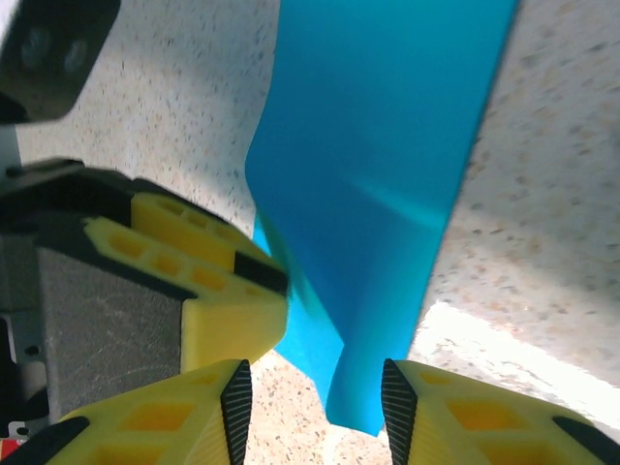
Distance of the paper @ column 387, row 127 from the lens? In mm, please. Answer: 136
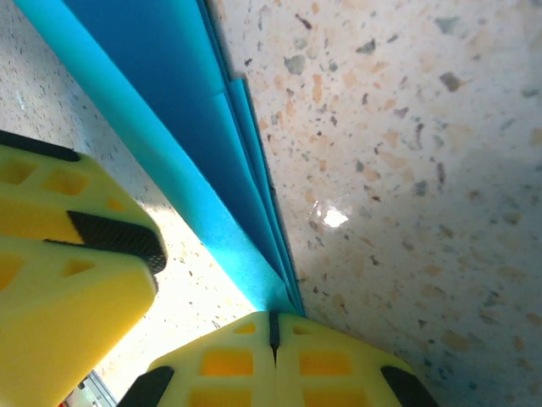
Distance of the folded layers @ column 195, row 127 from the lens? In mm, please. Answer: 79
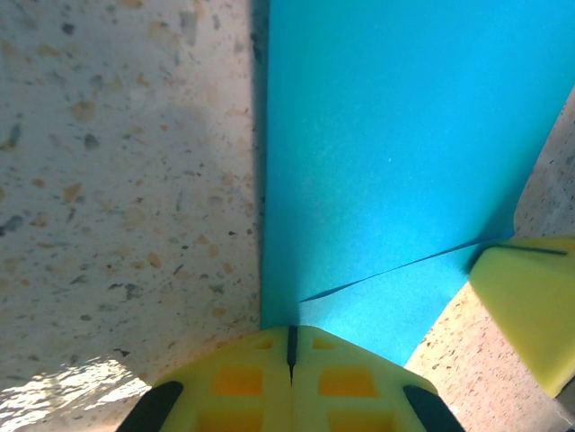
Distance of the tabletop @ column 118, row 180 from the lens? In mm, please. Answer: 56
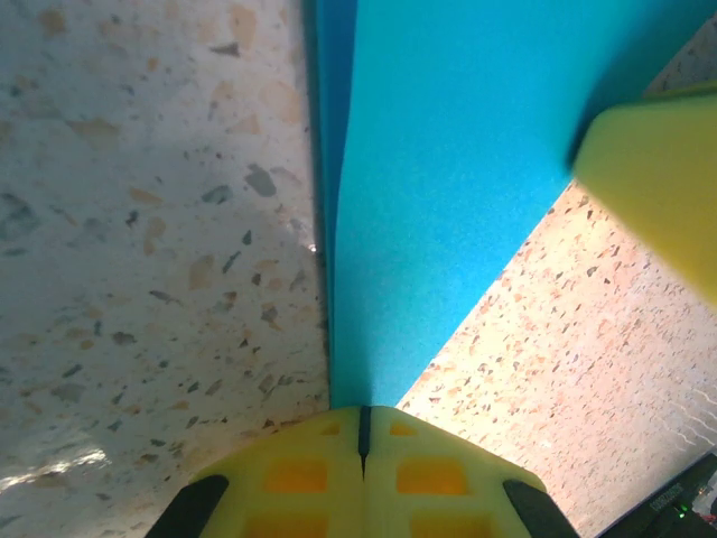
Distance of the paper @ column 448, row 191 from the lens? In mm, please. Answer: 76
